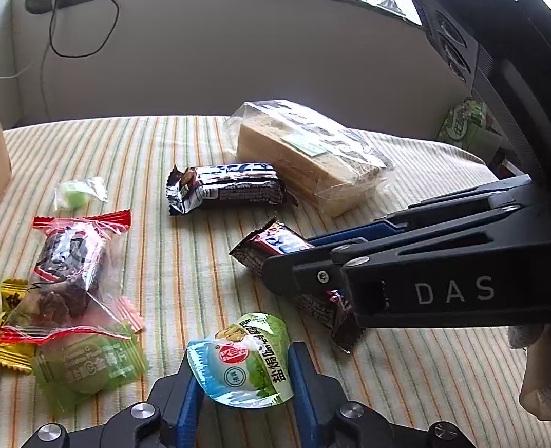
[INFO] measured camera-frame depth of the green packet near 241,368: 0.094 m
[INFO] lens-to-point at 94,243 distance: 0.122 m
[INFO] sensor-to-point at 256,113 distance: 0.228 m
